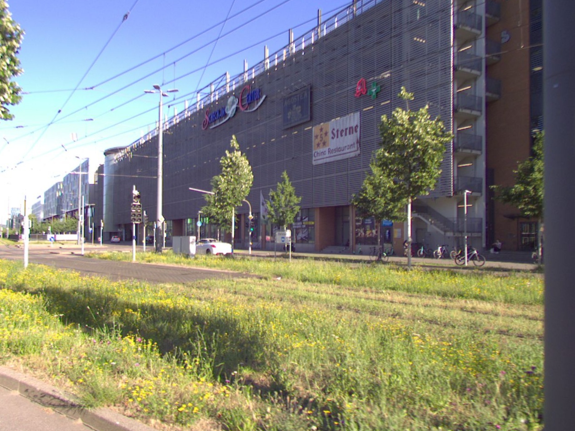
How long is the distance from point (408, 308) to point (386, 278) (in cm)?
432

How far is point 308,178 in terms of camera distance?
50.9m

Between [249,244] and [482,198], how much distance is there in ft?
102

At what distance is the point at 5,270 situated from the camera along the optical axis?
15.4m

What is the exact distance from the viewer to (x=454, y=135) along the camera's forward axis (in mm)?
17283

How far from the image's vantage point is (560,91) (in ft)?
8.06

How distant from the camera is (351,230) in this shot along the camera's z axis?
45320 millimetres

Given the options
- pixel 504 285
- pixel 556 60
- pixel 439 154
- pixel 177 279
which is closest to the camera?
pixel 556 60

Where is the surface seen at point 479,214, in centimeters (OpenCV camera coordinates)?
(1476, -5, 3836)

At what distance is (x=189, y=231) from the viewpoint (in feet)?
256

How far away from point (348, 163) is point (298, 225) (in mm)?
10474

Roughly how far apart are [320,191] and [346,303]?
127ft

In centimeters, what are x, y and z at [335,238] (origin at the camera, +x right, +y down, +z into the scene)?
(500, 239, 5049)

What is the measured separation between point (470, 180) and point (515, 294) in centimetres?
2636

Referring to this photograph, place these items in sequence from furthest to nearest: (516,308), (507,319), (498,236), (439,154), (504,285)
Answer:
(498,236), (439,154), (504,285), (516,308), (507,319)

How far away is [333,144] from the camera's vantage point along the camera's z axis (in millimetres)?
46967

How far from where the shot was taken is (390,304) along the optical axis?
11169 mm

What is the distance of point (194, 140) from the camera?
76.1m

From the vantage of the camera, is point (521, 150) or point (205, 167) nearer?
point (521, 150)

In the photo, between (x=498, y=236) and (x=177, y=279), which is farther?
(x=498, y=236)

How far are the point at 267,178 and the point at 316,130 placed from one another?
34.0ft

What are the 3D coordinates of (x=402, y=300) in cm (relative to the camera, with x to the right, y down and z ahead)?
(284, 208, 1204)

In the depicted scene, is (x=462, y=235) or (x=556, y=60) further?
(x=462, y=235)
